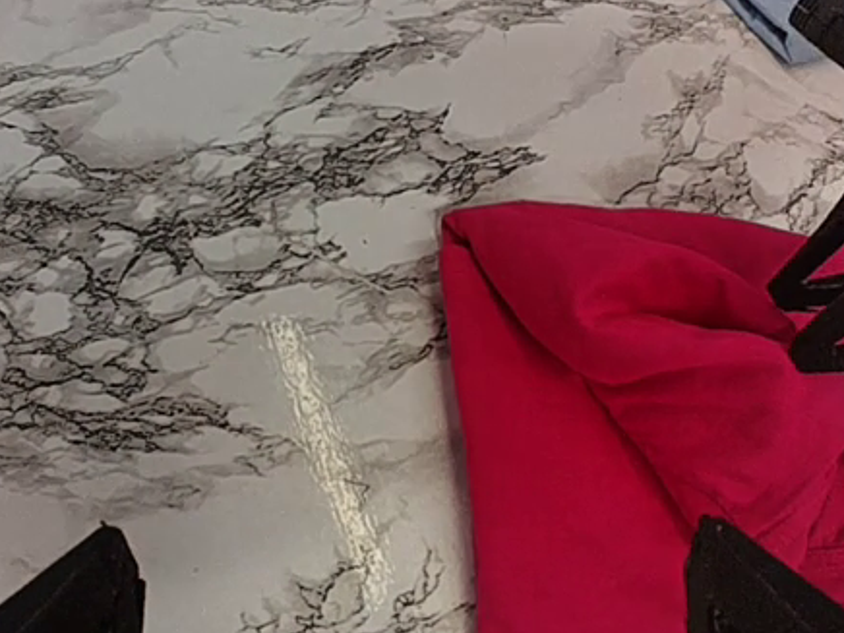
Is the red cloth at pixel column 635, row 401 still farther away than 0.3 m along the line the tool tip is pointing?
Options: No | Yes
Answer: No
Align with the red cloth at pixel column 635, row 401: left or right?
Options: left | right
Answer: right
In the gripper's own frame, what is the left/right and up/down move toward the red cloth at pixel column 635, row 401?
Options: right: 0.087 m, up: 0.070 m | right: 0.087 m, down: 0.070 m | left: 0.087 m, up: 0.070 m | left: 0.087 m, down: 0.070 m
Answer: right: 0.087 m, down: 0.070 m
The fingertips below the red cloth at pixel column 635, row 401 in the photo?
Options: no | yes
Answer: yes
